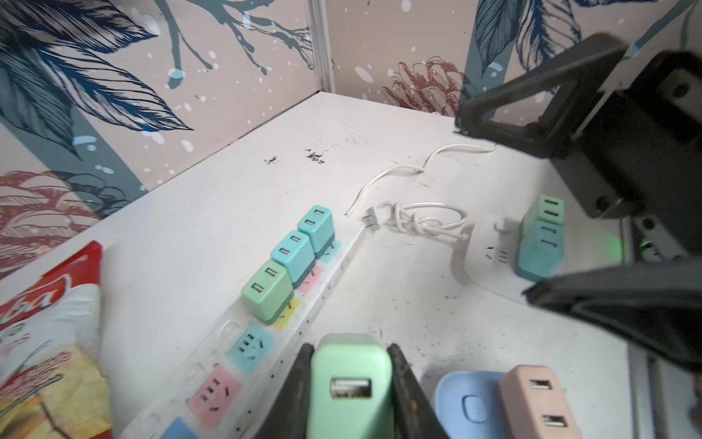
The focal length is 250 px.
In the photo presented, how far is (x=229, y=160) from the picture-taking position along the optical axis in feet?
1.762

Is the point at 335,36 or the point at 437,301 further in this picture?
the point at 335,36

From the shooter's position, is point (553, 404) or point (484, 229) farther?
point (484, 229)

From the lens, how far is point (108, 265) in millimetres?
362

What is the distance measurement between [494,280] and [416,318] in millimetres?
94

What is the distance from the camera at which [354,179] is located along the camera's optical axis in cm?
45.2

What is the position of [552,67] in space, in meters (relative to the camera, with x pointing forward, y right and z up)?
(0.127, 0.105, 0.071)

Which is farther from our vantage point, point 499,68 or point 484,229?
point 499,68

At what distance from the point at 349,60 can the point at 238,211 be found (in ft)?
1.800

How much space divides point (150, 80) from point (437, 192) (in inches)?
22.23

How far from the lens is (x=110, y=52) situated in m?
0.414

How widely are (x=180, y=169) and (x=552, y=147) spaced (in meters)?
0.643

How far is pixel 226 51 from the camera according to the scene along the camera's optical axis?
0.556 meters

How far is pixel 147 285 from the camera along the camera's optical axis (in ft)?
1.091

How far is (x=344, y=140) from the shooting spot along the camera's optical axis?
552 millimetres

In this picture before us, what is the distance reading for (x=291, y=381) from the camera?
0.241 feet

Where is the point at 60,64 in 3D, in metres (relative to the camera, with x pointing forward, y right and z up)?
(0.375, -0.440, 0.213)

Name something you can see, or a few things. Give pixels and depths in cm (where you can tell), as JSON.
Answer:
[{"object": "chips bag", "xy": [41, 342]}, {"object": "single charger", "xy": [349, 383], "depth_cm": 7.6}]
